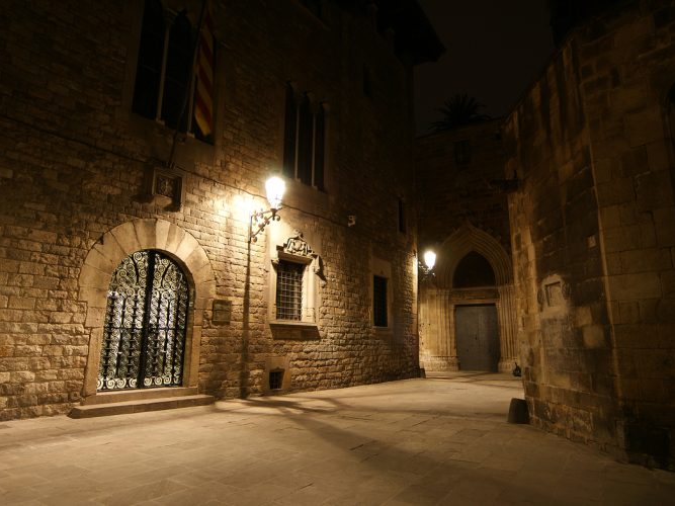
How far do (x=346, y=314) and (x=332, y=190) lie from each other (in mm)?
2796

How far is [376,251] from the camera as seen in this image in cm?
1093

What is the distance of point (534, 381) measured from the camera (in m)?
4.71

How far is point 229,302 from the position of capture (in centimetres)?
694

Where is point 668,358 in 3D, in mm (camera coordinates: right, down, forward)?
(2523, 806, 3209)

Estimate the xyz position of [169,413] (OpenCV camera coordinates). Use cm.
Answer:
(-214, 204, 539)

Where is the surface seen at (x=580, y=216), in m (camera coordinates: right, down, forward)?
(2.27, -0.35, 3.93)

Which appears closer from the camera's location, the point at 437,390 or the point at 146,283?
the point at 146,283

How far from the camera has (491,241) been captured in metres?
13.9

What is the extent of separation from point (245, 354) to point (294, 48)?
258 inches

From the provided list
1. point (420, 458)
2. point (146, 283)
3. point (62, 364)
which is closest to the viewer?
point (420, 458)

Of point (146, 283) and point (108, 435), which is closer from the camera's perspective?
point (108, 435)

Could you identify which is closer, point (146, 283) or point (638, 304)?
point (638, 304)

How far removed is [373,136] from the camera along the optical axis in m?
11.6

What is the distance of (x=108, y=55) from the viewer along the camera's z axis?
235 inches

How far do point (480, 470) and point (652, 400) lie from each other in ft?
4.83

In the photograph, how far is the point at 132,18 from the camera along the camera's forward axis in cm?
630

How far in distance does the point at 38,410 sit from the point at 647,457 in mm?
5978

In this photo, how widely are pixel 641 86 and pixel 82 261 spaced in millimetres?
6282

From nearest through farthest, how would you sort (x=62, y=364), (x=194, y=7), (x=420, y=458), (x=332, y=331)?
(x=420, y=458)
(x=62, y=364)
(x=194, y=7)
(x=332, y=331)

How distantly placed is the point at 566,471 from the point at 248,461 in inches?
91.8

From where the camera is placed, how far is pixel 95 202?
5578 millimetres

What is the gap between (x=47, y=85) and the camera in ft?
17.5
